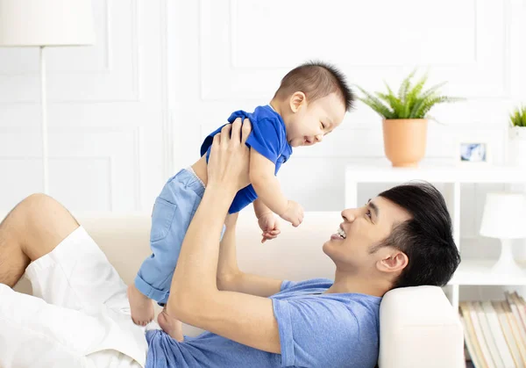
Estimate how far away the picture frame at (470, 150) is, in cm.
303.9
